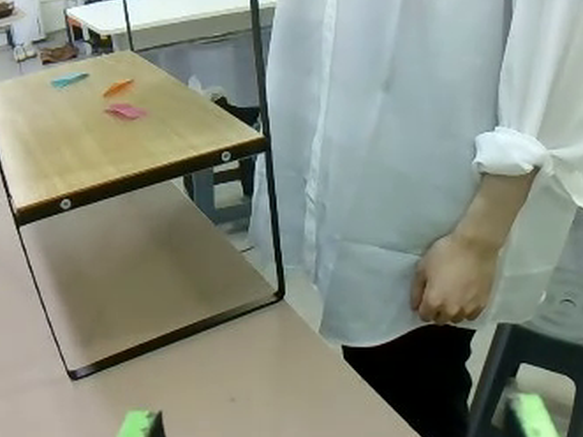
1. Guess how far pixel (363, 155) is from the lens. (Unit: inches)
Its depth is about 26.7 inches.
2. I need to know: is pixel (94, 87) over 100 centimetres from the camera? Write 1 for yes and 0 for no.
0
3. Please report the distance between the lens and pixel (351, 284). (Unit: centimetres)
74.4 centimetres, roughly.
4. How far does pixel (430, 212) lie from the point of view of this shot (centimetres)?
Roughly 68.1 centimetres.
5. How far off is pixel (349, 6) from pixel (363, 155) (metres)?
About 0.161 metres apart.
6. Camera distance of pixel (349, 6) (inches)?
Somewhere near 24.9 inches.
